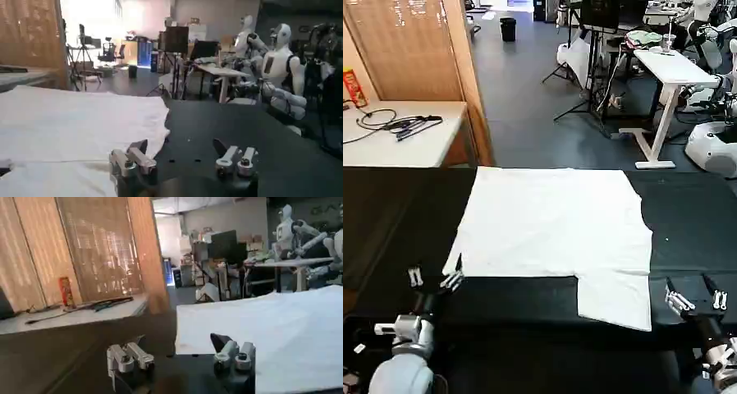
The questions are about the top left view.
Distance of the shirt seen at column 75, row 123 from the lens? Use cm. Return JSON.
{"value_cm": 45.8}

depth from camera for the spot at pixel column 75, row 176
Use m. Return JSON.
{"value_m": 0.277}

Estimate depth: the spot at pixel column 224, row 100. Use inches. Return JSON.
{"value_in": 71.2}

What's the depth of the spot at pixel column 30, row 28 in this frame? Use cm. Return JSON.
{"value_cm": 133.2}

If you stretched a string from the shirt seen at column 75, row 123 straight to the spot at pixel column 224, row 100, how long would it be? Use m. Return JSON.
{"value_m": 1.561}

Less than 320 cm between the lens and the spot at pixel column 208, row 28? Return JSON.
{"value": false}

